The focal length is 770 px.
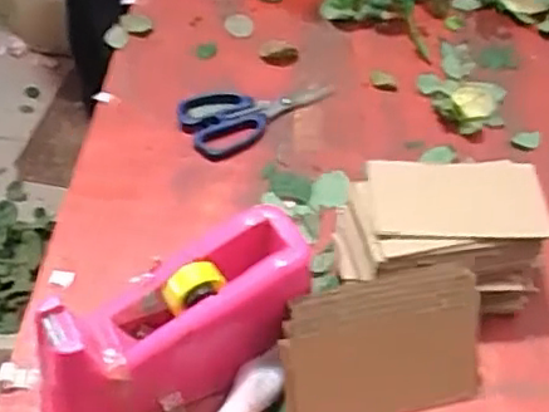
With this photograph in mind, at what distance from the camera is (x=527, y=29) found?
34.73 inches

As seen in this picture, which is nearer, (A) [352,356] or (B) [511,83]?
(A) [352,356]

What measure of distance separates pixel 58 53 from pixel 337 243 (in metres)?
1.562

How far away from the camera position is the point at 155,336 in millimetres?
523

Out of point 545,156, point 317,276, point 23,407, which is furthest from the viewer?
point 545,156

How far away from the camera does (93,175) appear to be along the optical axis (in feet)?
2.349

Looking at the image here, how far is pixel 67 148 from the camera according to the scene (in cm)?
181.0

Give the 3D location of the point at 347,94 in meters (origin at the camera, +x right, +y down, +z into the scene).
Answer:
(0.076, -0.115, 0.794)

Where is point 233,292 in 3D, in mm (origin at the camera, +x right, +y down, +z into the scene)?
(-28, 59, 525)

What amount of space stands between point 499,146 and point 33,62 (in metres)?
1.506

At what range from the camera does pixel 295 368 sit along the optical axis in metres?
0.529

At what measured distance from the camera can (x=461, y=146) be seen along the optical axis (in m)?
0.755

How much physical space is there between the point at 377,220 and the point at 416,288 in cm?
5.9

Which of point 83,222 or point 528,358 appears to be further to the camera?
point 83,222

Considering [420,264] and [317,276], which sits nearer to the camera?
[420,264]

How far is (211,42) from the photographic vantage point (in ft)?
2.786

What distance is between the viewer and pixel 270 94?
0.814 metres

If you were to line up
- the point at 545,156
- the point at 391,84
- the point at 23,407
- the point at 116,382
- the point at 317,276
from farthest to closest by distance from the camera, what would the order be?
the point at 391,84
the point at 545,156
the point at 317,276
the point at 23,407
the point at 116,382

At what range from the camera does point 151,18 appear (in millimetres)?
881

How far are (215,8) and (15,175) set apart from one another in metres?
1.063

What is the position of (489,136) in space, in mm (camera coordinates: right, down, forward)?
(217, -71, 762)

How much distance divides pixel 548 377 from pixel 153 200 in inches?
14.74

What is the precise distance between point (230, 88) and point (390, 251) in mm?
322
